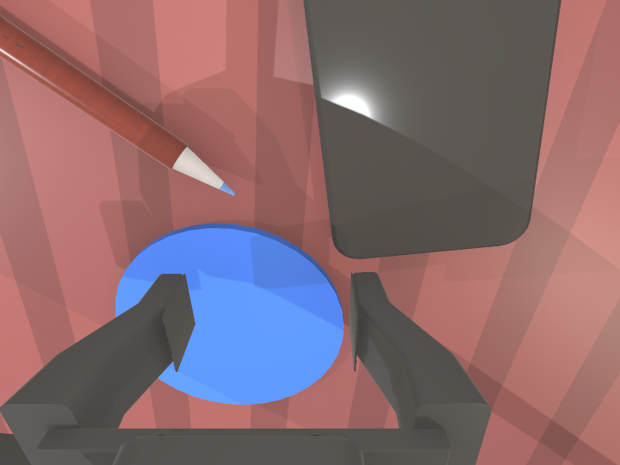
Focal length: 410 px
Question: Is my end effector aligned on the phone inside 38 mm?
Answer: No.

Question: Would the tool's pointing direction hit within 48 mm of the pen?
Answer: No.

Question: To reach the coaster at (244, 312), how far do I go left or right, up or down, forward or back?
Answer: Left: 14 mm, down: 20 mm, forward: 17 mm.

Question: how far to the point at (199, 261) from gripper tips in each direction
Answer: Left: 29 mm, up: 5 mm, forward: 17 mm.

